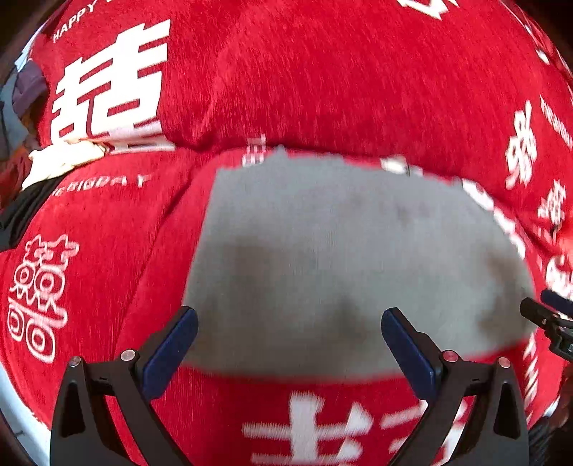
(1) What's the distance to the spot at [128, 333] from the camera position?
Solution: 14.7 centimeters
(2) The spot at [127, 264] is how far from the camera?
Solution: 19.1 centimeters
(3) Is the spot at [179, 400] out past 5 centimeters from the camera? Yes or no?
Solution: Yes
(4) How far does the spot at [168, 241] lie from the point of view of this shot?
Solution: 21.6 centimeters
